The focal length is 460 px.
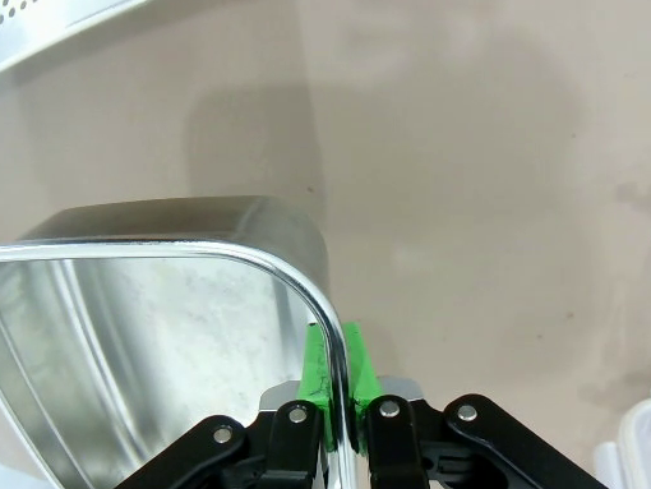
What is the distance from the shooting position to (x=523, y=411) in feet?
1.066

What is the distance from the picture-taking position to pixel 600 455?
25.0 centimetres

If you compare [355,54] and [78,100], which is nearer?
[355,54]

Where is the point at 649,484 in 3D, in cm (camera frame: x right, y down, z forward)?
(20.7, 15.5, 21.7)

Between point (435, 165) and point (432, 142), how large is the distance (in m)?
0.014

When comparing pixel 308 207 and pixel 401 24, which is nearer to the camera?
pixel 401 24

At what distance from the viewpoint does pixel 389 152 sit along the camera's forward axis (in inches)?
10.89

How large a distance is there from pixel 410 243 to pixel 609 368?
18.5 centimetres

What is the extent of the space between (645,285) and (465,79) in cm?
18.8

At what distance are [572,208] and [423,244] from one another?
0.328ft

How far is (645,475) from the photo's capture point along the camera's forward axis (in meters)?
0.222

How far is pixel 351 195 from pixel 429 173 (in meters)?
0.051

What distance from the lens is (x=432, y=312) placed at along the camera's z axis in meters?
0.311

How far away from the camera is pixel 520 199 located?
0.269 meters

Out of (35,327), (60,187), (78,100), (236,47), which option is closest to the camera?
(35,327)

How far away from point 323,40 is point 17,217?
1.045 feet

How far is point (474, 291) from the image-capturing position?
0.298 metres

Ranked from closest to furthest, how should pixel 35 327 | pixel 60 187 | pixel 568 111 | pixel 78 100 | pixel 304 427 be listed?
pixel 304 427, pixel 35 327, pixel 568 111, pixel 78 100, pixel 60 187

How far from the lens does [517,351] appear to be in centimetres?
30.7

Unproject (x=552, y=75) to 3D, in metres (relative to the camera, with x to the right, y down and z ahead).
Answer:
(0.132, -0.100, 0.238)

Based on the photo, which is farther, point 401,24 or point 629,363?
point 629,363

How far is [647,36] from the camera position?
212 mm

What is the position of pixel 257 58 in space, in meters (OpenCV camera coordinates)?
(-0.043, -0.116, 0.272)
